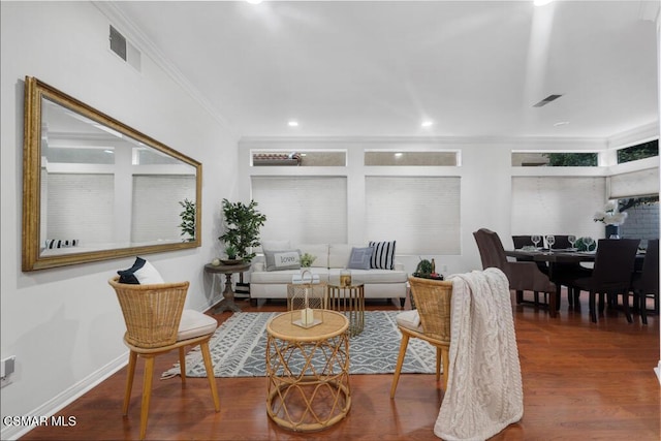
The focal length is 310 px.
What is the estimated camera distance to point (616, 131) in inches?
202

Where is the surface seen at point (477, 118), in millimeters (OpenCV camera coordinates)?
(2162, -1502, 4516)

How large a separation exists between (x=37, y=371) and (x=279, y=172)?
4133mm

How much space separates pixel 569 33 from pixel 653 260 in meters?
2.66

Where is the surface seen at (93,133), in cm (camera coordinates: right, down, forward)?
(-164, -60, 213)

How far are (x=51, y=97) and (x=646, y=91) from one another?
568 cm

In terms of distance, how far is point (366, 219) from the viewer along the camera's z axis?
18.0ft

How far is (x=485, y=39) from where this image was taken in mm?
2594

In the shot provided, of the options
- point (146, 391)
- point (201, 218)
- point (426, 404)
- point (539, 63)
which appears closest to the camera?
point (146, 391)

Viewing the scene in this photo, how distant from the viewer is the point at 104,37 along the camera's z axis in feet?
7.32

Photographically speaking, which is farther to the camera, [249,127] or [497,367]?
[249,127]

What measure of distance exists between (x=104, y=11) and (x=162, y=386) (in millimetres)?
2691

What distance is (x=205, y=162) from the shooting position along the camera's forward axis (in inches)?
155

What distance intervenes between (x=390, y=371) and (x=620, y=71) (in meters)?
3.75

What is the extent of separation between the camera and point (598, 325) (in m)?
3.35

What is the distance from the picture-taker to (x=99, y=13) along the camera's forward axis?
217cm

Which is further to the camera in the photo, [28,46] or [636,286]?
[636,286]

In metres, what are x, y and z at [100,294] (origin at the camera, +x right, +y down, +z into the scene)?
(-1.65, 0.53, 2.20)

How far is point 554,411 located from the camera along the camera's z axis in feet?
6.14

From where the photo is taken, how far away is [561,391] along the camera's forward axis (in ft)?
6.82

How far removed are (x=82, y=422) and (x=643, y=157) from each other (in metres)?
7.56

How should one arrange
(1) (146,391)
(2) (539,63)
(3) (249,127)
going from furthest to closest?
(3) (249,127)
(2) (539,63)
(1) (146,391)

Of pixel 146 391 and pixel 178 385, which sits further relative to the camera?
pixel 178 385
